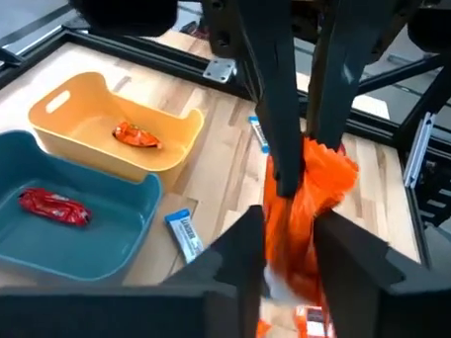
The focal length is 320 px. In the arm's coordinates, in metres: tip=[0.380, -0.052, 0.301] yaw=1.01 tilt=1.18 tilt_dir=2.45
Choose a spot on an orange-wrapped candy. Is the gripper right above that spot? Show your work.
Orange-wrapped candy: pixel (316, 192)
Going straight down, the gripper lands at: (290, 218)
Gap right in the image ≈ 0.003 m
Gap up in the image ≈ -0.001 m
Image right, in the arm's axes = (cos(yaw), sin(yaw)) = (cos(1.01), sin(1.01)) = (0.532, 0.847)
Image up, in the arm's axes = (-sin(yaw), cos(yaw)) = (-0.847, 0.532)
Move = gap right × image right + gap up × image up = 0.003 × (0.532, 0.847) + (-0.001) × (-0.847, 0.532) = (0.002, 0.002) m
Goal = tip + move = (0.380, -0.052) + (0.002, 0.002) = (0.382, -0.050) m
Distance to move = √(0.002² + 0.002²) = 0.003 m
Lined up (within 0.02 m)? 0.003 < 0.02, so yes
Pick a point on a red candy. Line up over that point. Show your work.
Red candy: pixel (53, 207)
Going straight down, the gripper lands at: (290, 218)
Gap right in the image ≈ -0.190 m
Gap up in the image ≈ 0.176 m
Image right, in the arm's axes = (cos(yaw), sin(yaw)) = (cos(1.01), sin(1.01)) = (0.532, 0.847)
Image up, in the arm's axes = (-sin(yaw), cos(yaw)) = (-0.847, 0.532)
Move = gap right × image right + gap up × image up = -0.190 × (0.532, 0.847) + 0.176 × (-0.847, 0.532) = (-0.250, -0.067) m
Goal = tip + move = (0.380, -0.052) + (-0.250, -0.067) = (0.130, -0.119) m
Distance to move = √((-0.250)² + (-0.067)²) = 0.259 m
Lined up to begin with (within 0.02 m)? 0.259 ≥ 0.02, so no
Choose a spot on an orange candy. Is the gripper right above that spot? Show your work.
Orange candy: pixel (136, 134)
Going straight down, the gripper lands at: (290, 218)
Gap right in the image ≈ -0.131 m
Gap up in the image ≈ 0.321 m
Image right, in the arm's axes = (cos(yaw), sin(yaw)) = (cos(1.01), sin(1.01)) = (0.532, 0.847)
Image up, in the arm's axes = (-sin(yaw), cos(yaw)) = (-0.847, 0.532)
Move = gap right × image right + gap up × image up = -0.131 × (0.532, 0.847) + 0.321 × (-0.847, 0.532) = (-0.342, 0.060) m
Goal = tip + move = (0.380, -0.052) + (-0.342, 0.060) = (0.038, 0.008) m
Distance to move = √((-0.342)² + 0.060²) = 0.347 m
Lined up (within 0.02 m)? 0.347 ≥ 0.02, so no
